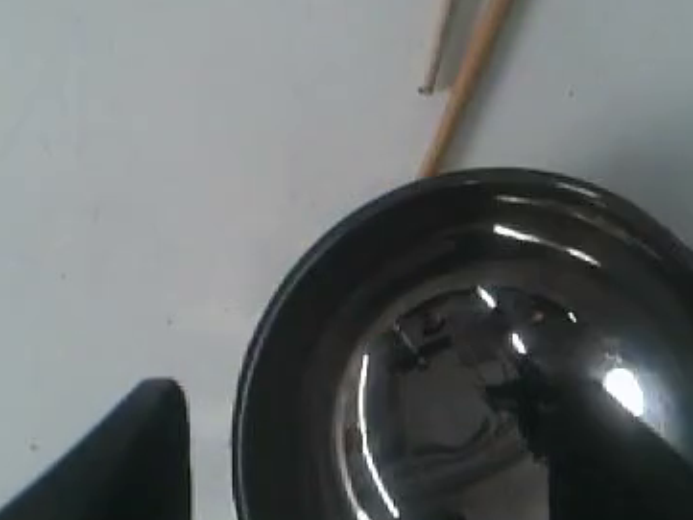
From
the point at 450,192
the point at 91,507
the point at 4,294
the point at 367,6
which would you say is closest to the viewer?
the point at 91,507

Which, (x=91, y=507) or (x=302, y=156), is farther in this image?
(x=302, y=156)

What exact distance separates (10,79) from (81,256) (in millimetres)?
52

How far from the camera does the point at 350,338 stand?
9.56 inches

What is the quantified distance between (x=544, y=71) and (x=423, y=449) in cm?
11.7

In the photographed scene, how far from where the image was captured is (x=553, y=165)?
0.28 meters

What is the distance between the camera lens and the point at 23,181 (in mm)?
253

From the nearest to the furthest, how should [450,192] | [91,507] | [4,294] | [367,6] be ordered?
1. [91,507]
2. [450,192]
3. [4,294]
4. [367,6]

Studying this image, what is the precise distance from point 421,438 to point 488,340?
31mm

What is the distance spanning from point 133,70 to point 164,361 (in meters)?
0.08

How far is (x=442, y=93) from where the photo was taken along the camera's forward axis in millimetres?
273

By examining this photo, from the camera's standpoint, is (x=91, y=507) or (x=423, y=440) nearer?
(x=91, y=507)

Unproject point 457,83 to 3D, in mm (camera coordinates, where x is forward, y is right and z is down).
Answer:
(272, 33, -52)

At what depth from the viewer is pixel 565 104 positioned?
27.8 centimetres

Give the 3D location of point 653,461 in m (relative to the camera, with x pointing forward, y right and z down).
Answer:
(0.095, 0.030, 0.020)

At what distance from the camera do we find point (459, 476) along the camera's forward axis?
0.807ft

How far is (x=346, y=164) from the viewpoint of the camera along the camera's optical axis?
266 mm

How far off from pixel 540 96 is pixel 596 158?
0.97 inches

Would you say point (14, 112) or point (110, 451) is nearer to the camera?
point (110, 451)

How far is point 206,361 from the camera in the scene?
255mm

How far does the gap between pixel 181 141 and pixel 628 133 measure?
0.432 ft

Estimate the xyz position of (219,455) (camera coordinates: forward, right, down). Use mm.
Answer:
(252, -33, 51)

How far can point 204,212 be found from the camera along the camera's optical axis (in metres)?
0.26
